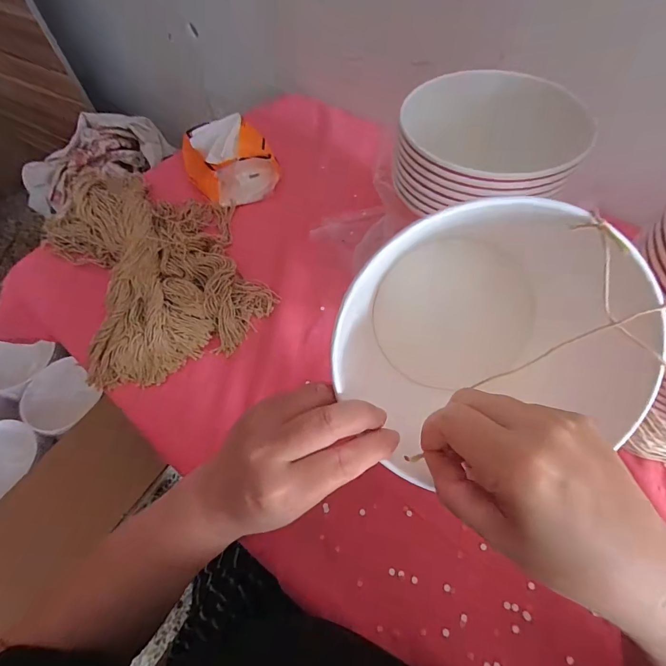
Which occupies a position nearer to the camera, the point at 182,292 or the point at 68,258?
the point at 182,292

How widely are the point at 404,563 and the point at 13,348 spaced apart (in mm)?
966

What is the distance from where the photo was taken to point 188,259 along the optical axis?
0.466 metres

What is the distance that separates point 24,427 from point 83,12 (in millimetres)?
1121

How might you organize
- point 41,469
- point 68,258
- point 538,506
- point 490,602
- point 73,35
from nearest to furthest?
point 538,506 → point 490,602 → point 68,258 → point 41,469 → point 73,35

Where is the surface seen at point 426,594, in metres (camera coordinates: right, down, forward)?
(0.077, 0.216, 0.312)

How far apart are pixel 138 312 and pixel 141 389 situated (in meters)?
0.091

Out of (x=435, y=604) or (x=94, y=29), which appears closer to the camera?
(x=435, y=604)

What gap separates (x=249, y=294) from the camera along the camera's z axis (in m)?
0.463

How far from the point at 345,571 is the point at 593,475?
23.8 cm

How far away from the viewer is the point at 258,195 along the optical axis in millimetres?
567

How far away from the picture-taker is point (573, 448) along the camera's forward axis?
167mm

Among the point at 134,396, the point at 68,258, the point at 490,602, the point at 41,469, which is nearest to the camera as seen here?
the point at 490,602

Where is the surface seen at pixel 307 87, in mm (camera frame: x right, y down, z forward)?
(-62, -599, 918)

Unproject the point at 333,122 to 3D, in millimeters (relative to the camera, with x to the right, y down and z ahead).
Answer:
(0, -376, 675)

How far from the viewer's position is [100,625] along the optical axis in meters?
0.258

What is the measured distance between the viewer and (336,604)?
31.1 centimetres

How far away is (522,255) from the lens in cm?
29.2

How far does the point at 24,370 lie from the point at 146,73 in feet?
2.996

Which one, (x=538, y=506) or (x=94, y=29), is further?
(x=94, y=29)

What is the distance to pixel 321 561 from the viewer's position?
1.073 ft

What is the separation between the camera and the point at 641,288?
6.96 inches

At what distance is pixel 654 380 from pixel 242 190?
534 millimetres
